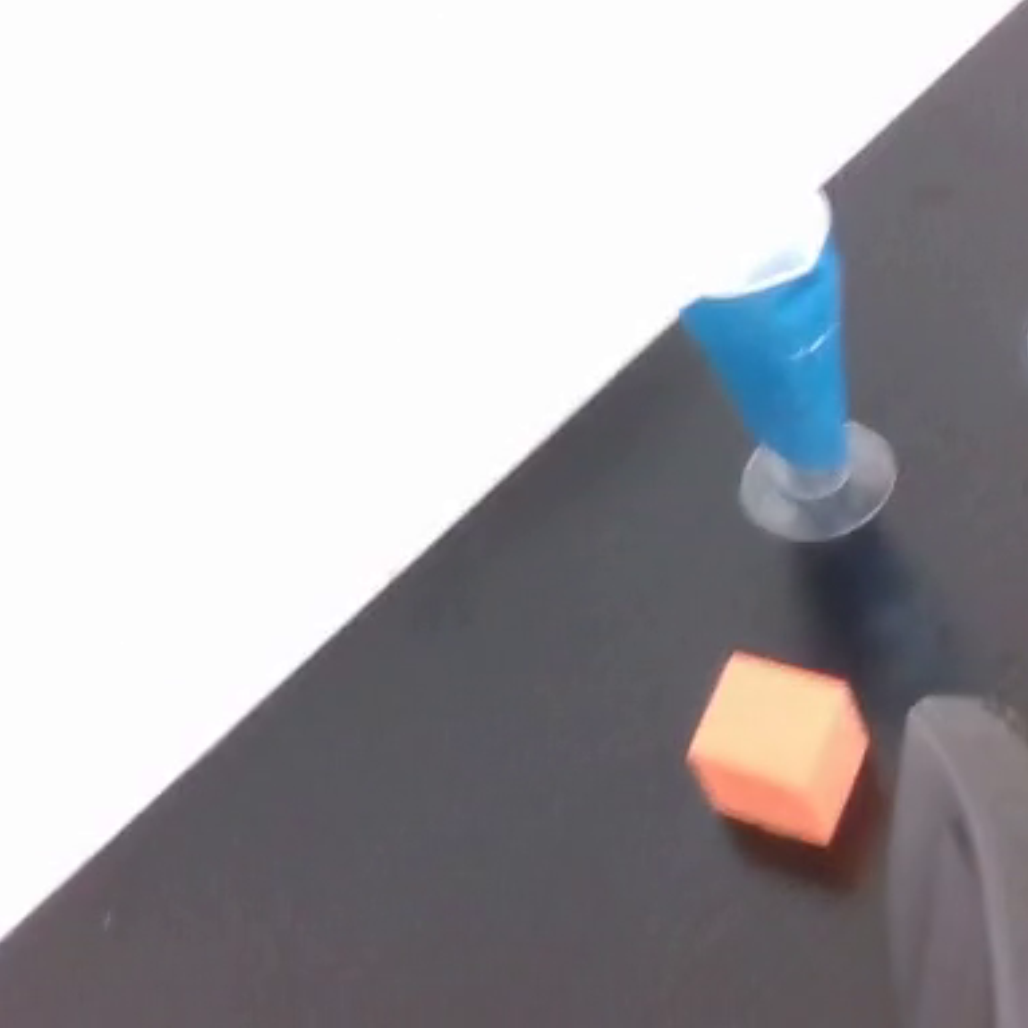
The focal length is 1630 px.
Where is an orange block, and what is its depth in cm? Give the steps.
Position in the image: (779, 744)
Edges: (704, 720), (856, 773)
Size in the image = sqrt((856 - 704)^2 + (773 - 720)^2) = 161 px
Physical size: about 4.9 cm
Distance = focal length * physical size / size in the image = 1630 * 4.9 / 161 = 49.6 cm
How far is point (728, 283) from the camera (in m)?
0.49
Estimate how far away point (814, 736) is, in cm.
48.1
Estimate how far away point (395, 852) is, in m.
0.56
